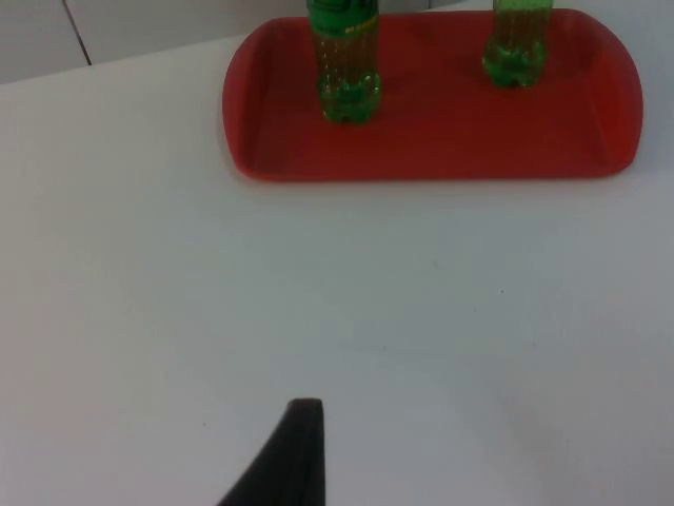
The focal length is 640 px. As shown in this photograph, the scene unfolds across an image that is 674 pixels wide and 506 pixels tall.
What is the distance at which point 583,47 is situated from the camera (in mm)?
653

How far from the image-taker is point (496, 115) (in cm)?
60.8

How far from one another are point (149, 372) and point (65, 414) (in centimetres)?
5.9

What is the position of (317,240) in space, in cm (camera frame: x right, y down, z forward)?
(-1.9, -2.0, 52.7)

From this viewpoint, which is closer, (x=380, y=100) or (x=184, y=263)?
(x=184, y=263)

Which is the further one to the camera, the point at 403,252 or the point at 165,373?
the point at 403,252

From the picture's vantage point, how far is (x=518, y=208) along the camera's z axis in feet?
1.76

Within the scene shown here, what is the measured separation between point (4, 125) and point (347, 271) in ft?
1.31

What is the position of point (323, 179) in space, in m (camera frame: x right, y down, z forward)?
(-0.015, -0.075, 0.569)

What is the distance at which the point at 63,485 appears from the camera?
0.41 metres

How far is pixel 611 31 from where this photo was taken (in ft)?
2.28

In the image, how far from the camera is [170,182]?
0.58m

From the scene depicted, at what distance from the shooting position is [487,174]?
0.56 meters

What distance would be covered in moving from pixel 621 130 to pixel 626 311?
0.603 ft

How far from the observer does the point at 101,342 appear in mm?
478

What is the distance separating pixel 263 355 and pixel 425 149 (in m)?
0.25

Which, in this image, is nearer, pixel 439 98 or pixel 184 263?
pixel 184 263

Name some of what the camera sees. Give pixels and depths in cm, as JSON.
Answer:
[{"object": "tray", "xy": [442, 136], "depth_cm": 59.5}]
